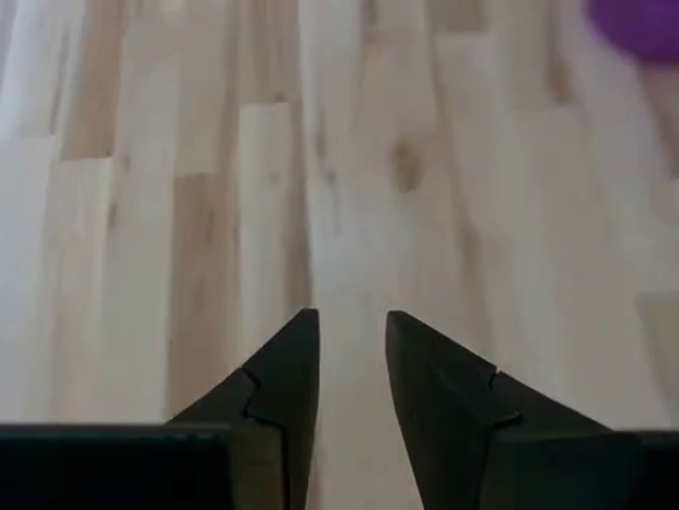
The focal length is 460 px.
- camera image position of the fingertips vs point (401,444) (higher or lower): Higher.
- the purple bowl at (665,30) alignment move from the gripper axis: Right: 21 cm, up: 9 cm.
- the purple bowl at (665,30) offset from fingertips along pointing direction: 22 cm.
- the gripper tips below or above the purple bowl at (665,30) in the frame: Below.
